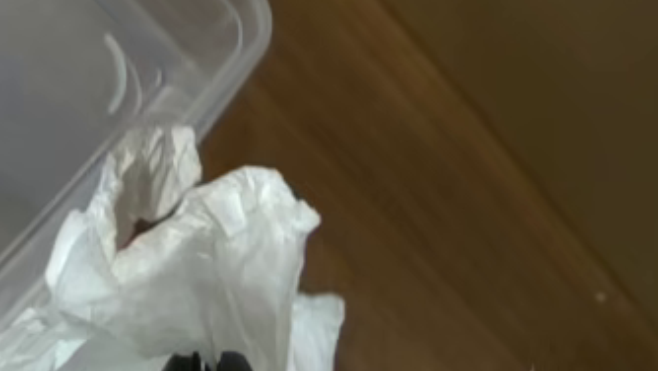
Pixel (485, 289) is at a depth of 0.422 m.
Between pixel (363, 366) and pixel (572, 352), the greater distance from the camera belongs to pixel (572, 352).
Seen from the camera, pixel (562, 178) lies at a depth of 0.419 m.
